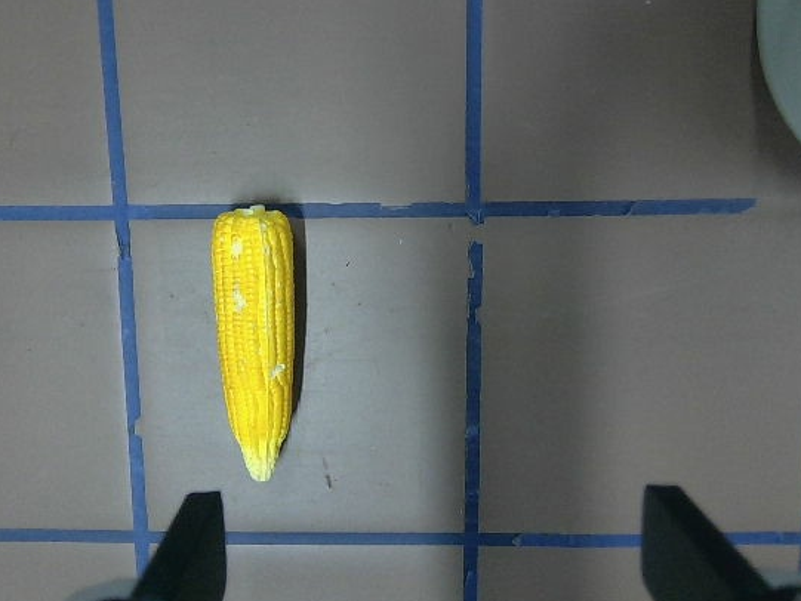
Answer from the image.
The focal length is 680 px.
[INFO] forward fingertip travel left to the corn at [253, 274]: 10 inches
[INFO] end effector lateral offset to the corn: 3 inches left
